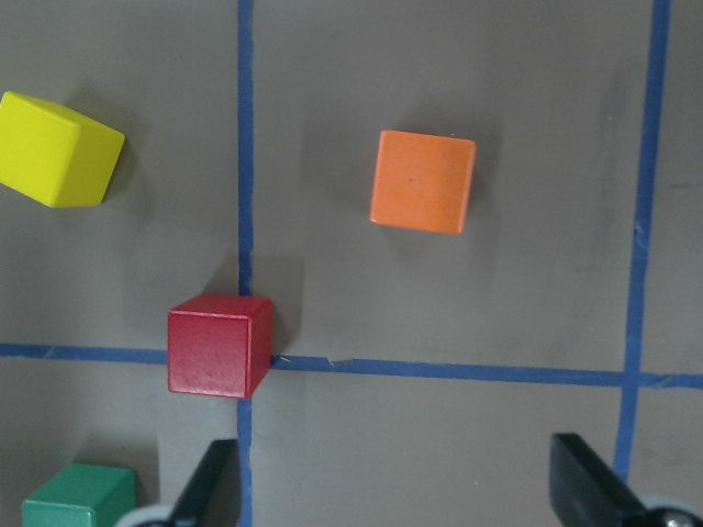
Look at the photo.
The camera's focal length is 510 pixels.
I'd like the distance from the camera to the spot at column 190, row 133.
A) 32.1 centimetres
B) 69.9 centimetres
A
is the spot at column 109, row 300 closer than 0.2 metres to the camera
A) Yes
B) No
B
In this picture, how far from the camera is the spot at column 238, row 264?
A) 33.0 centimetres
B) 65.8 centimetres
A
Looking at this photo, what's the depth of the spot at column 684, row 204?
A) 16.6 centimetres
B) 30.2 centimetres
B
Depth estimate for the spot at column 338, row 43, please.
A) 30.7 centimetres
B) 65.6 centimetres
A
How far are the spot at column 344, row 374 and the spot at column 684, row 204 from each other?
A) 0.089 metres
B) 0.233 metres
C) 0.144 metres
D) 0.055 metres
B
